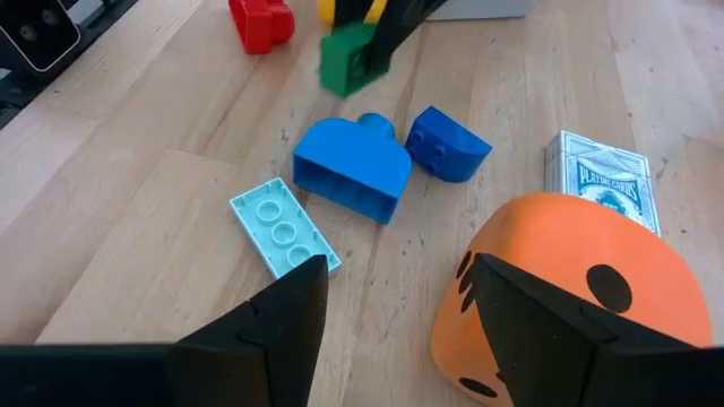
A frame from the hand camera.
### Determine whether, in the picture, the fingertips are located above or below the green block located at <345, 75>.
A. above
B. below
B

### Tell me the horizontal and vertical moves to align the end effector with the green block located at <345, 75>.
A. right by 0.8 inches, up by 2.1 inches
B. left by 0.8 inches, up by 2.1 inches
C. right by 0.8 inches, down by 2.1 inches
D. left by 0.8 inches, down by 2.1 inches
B

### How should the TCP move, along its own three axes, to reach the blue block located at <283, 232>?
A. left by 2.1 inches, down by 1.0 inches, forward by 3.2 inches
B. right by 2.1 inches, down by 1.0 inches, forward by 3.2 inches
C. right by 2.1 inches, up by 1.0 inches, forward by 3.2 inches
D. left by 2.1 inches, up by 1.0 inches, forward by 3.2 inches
A

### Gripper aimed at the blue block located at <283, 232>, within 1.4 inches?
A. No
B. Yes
A

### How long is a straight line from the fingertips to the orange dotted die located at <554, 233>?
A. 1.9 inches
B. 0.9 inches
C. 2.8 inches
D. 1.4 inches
C

